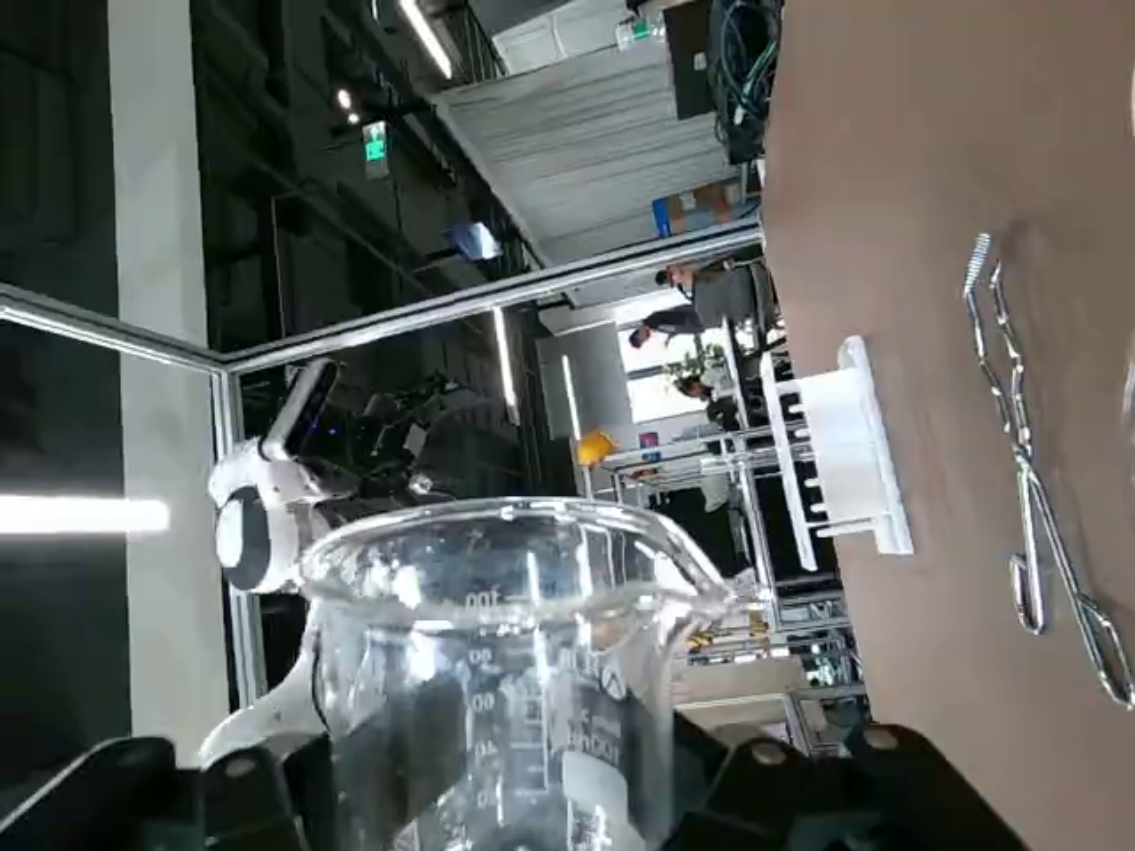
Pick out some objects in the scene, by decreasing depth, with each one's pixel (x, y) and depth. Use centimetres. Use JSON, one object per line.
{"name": "white plastic test tube rack", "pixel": [855, 490], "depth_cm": 67.6}
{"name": "metal crucible tongs", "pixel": [1103, 646], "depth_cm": 32.6}

